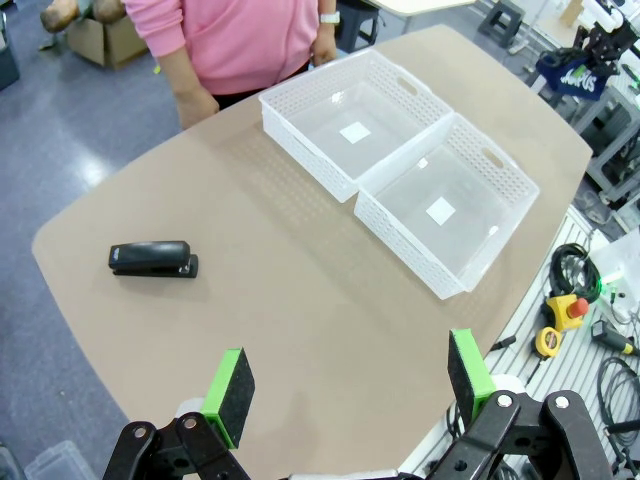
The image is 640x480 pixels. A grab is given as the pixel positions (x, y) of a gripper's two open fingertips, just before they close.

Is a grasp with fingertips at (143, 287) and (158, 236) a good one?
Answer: Yes

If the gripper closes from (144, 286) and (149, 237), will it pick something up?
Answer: Yes

